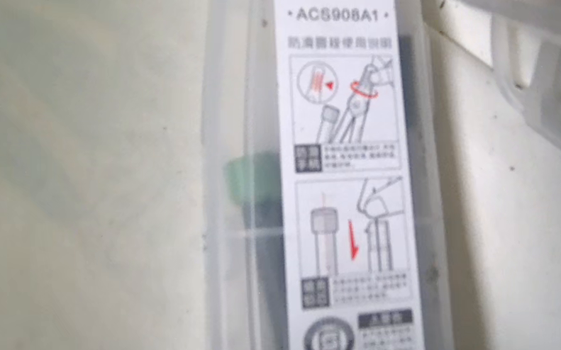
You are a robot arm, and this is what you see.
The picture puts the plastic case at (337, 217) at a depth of 0.100 m.
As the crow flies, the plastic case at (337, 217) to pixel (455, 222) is 0.032 m.
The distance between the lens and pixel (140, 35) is 0.121 m.
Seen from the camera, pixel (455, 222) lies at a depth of 0.111 m.
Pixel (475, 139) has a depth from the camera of 0.114 m.
